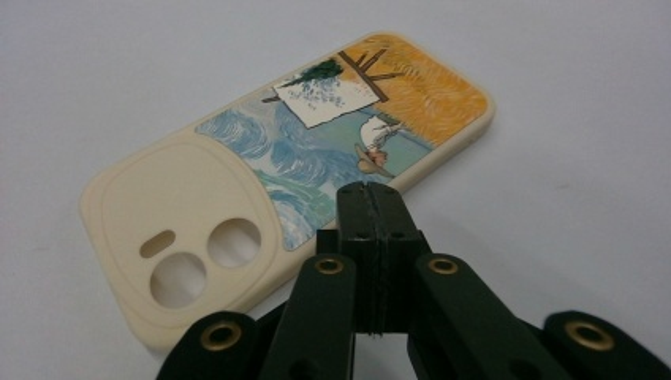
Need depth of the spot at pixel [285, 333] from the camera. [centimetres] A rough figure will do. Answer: 6 centimeters
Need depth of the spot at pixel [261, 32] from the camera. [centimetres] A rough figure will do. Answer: 20 centimeters
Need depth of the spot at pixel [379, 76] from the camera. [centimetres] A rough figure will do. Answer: 16 centimeters
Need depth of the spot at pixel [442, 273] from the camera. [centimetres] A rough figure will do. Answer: 7 centimeters
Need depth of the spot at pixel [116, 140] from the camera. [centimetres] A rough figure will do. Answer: 16 centimeters
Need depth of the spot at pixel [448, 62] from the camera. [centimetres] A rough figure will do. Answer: 19 centimeters
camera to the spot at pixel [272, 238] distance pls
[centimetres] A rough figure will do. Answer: 12 centimeters
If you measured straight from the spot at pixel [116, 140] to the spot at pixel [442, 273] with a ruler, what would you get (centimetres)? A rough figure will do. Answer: 16 centimeters
